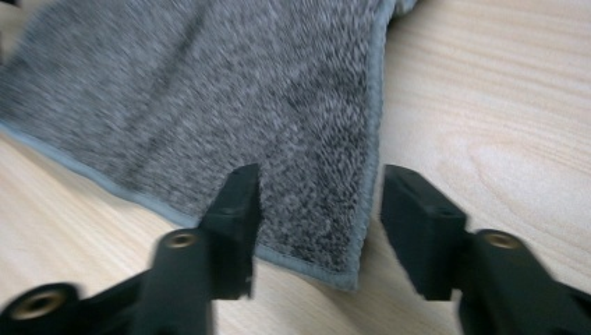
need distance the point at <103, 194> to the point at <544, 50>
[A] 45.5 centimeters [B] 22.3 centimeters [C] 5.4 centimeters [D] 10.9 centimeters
B
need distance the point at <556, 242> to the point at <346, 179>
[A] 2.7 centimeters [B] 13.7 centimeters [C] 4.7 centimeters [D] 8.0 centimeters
D
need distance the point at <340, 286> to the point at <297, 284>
1.7 centimeters.
